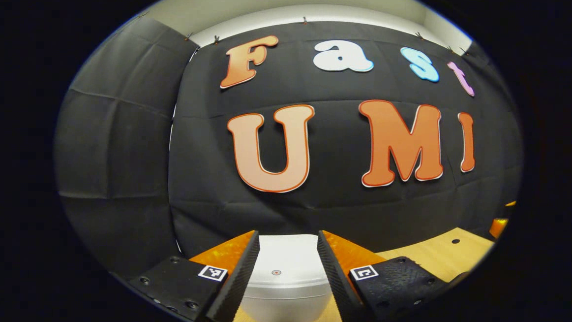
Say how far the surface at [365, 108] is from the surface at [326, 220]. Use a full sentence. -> The straight-line distance between the surface at [365, 108] and the surface at [326, 220] is 479 millimeters.
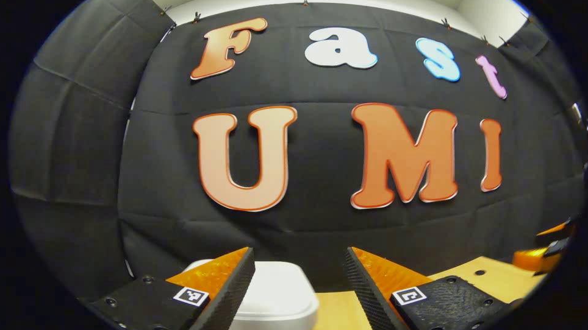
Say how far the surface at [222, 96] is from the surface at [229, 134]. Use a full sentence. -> The straight-line distance between the surface at [222, 96] and the surface at [229, 134] is 159 millimeters.
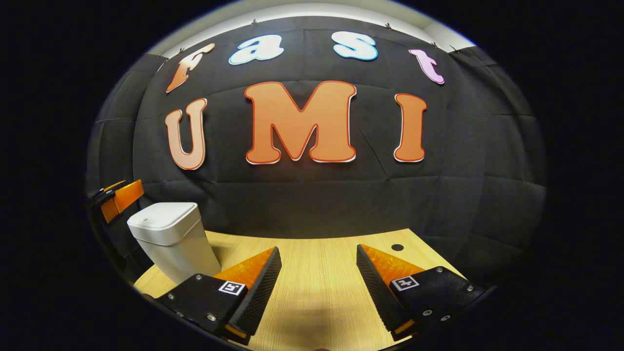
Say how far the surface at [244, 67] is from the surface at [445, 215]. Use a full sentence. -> The straight-line distance between the surface at [244, 67] and the surface at [445, 215] is 1618 millimeters.
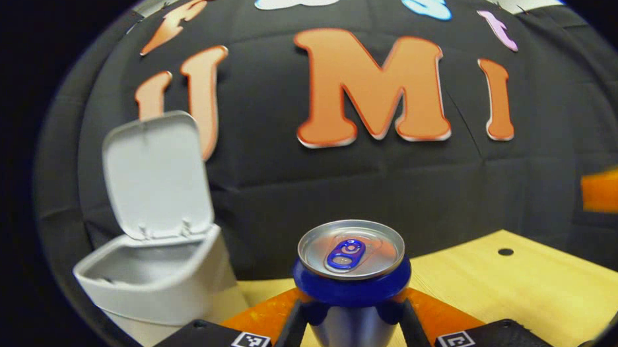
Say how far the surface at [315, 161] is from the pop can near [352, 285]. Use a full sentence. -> The straight-line distance between the surface at [315, 161] and the pop can near [352, 285] is 392 millimeters.
